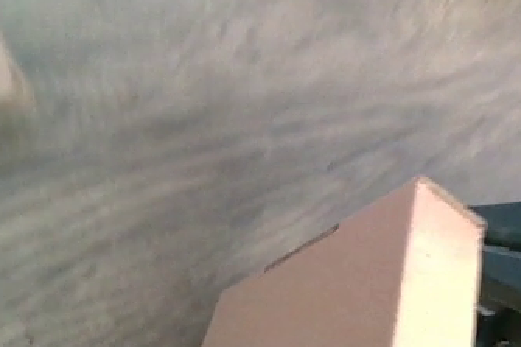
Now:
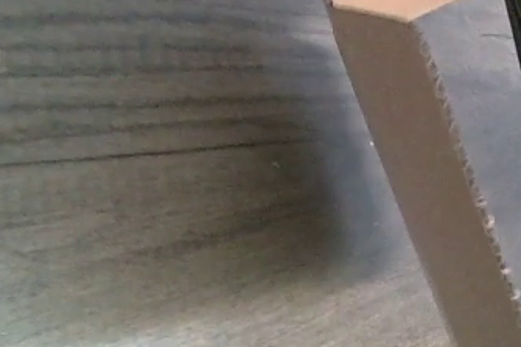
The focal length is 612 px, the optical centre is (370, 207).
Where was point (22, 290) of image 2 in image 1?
out of view
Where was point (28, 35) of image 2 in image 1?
out of view
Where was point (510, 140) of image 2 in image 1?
out of view
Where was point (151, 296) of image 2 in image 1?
out of view
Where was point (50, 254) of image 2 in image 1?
out of view
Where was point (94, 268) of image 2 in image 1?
out of view
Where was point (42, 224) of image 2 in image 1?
out of view
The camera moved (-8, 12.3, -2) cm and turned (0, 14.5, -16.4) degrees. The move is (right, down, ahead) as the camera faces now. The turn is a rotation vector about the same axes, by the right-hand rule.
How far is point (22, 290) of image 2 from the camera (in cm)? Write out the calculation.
Same point in image 1: out of view, so can't triangulate
Estimated depth ≈ 20.9 cm
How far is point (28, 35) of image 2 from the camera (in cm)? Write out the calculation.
Same point in image 1: out of view, so can't triangulate
Estimated depth ≈ 21.9 cm
